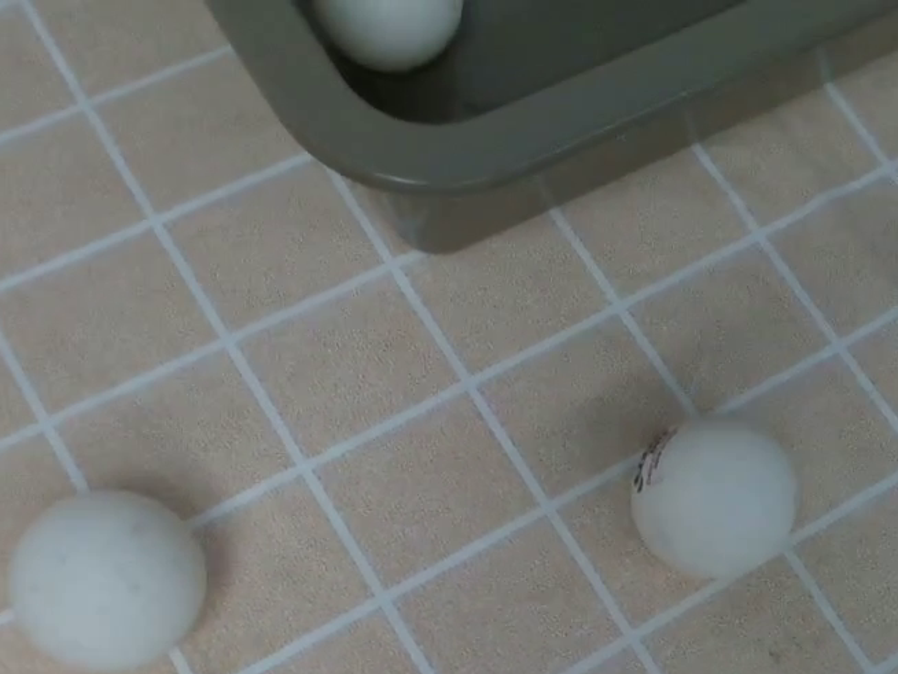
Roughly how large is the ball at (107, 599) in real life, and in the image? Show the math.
True span ≈ 3.8 cm
Edge pixels: (107, 490), (107, 670)
Span in the image = 670 - 490 = 180 px
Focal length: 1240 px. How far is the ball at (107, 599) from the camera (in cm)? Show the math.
Distance = focal length × true span / span in the image = 1240 × 3.8 / 180 = 26.2 cm
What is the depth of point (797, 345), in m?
0.340
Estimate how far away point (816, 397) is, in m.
0.335
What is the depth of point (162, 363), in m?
0.312
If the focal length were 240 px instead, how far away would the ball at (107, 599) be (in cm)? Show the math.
Distance = focal length × true span / span in the image = 240 × 3.8 / 180 = 5.1 cm
